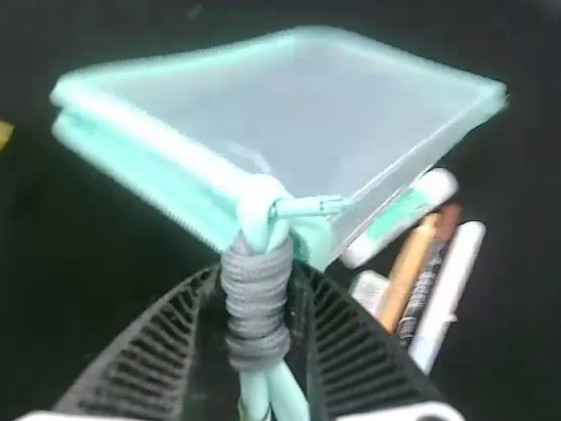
**What's the camera depth reading for point (369, 40)?**
12.3 in

**Tell me how much more distant point (444, 247) is than point (105, 368).**
6.7 in

**Between point (531, 179) and point (410, 380), which is at greater depth?**
point (531, 179)

**If you measured straight from point (410, 380) to point (105, 368) with a ruler, what would you get?**
2.4 in

**What is the depth value of point (399, 362)?**
3.7 in

**How far does point (369, 40) sit from point (399, 362)?**
10.5 in

**How far away does point (382, 377) sit from the point where this was shot?**
3.5 in

